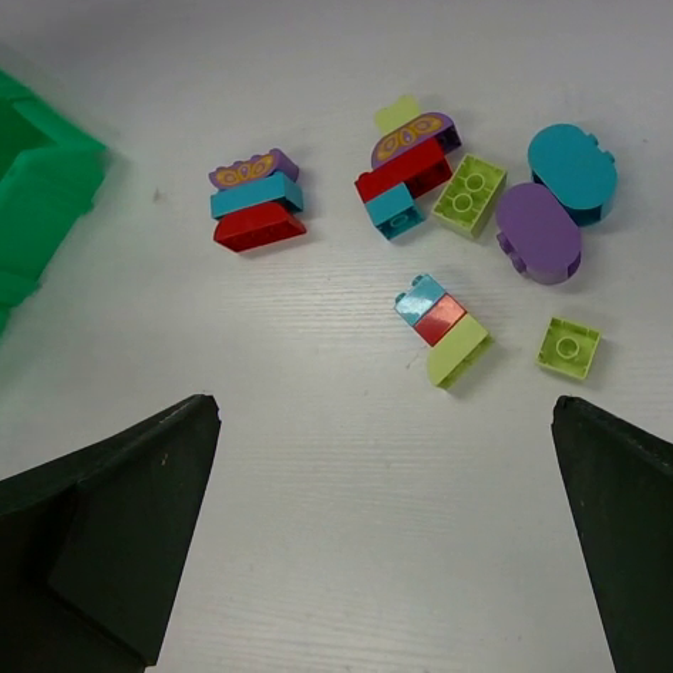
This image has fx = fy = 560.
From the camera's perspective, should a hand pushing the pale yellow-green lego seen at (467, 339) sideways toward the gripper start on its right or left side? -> right
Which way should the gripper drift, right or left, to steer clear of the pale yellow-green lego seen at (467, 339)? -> left
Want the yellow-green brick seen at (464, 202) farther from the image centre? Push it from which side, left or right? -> left
